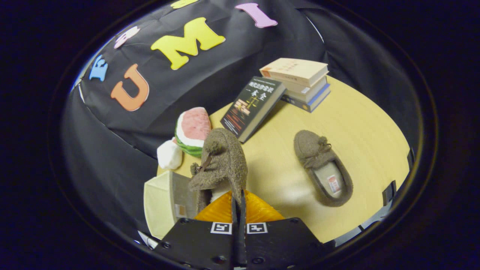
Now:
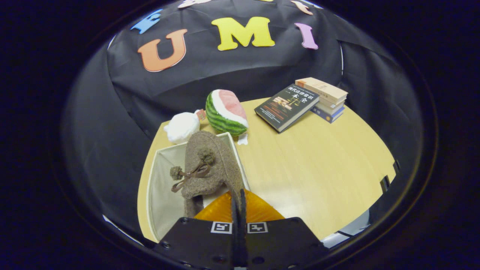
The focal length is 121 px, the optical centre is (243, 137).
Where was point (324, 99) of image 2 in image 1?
[294, 83]
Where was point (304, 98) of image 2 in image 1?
[263, 93]
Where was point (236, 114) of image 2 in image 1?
[193, 139]
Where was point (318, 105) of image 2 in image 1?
[288, 93]
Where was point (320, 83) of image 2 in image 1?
[289, 63]
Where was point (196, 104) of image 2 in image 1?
hidden
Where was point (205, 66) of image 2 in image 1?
[170, 90]
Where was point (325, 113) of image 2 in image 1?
[299, 101]
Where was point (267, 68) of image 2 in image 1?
[228, 68]
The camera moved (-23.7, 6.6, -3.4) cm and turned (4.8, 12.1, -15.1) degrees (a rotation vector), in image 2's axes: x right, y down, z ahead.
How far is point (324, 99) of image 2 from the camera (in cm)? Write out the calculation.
Same point in image 1: (294, 83)
Lens distortion: too large to triangulate
Depth: about 43.7 cm
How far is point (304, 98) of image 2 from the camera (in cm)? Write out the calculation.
Same point in image 1: (263, 93)
Lens distortion: too large to triangulate
Depth: about 45.2 cm
